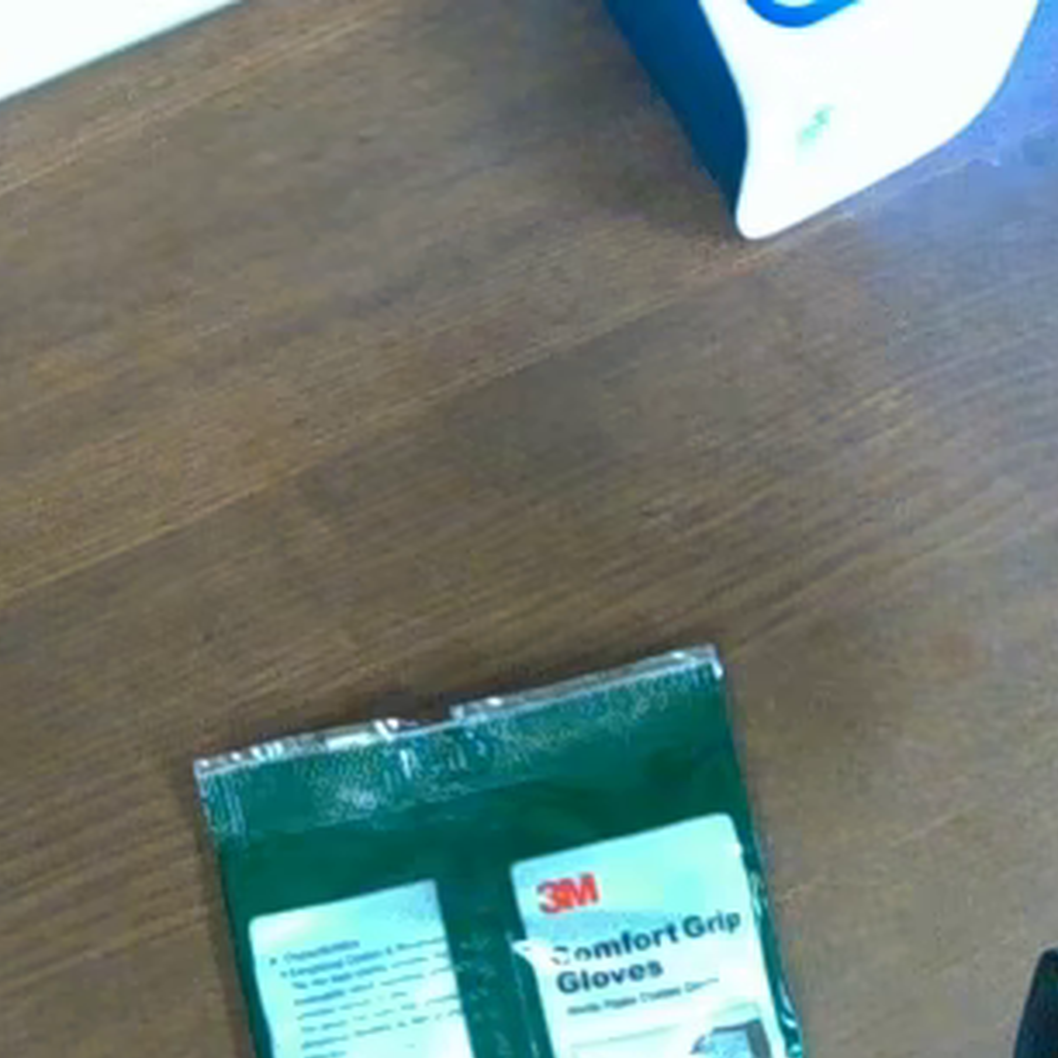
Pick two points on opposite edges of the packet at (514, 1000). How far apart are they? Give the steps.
Physical span ~ 13.6 cm
Opposite edges: (259, 1056), (773, 944)
Apparent span = sqrt((773 - 259)**2 + (1056 - 944)**2) = 526 px
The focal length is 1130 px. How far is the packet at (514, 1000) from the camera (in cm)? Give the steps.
Distance from the camera = focal length * physical span / apparent span = 1130 * 13.6 / 526 = 29.2 cm
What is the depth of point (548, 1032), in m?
0.285
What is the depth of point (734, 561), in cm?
32.1
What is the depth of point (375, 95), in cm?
34.5
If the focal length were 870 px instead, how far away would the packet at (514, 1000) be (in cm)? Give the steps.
Distance from the camera = focal length * physical span / apparent span = 870 * 13.6 / 526 = 22.5 cm
